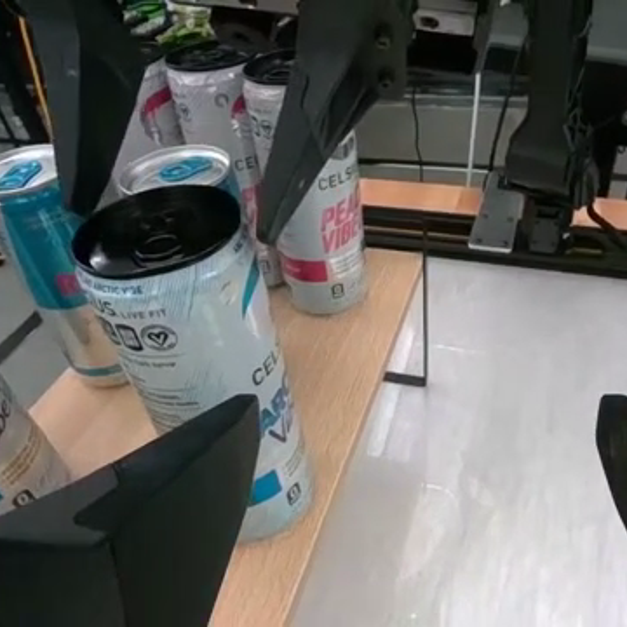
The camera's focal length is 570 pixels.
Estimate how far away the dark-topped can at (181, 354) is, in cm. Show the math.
Actual span ≈ 5.1 cm
Edge pixels: (126, 372), (272, 326)
Span in the image = √((272 - 126)² + (372 - 326)²) = 153 px
Distance = focal length × actual span / span in the image = 570 × 5.1 / 153 = 19.0 cm
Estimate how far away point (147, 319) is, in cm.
17.0
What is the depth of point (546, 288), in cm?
62.0
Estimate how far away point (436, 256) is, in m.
0.68
